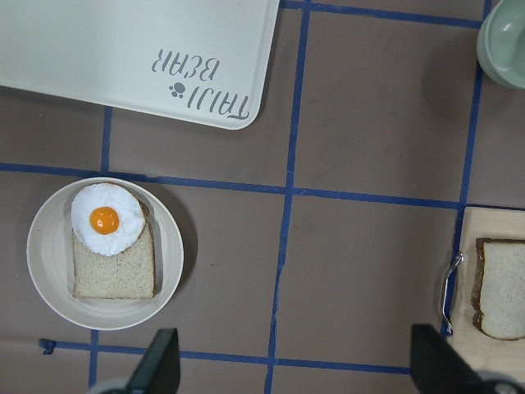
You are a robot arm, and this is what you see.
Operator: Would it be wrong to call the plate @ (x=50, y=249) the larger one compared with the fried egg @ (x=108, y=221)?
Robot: no
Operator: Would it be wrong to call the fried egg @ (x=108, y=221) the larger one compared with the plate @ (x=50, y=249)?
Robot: yes
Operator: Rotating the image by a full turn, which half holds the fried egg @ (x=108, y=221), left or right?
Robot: left
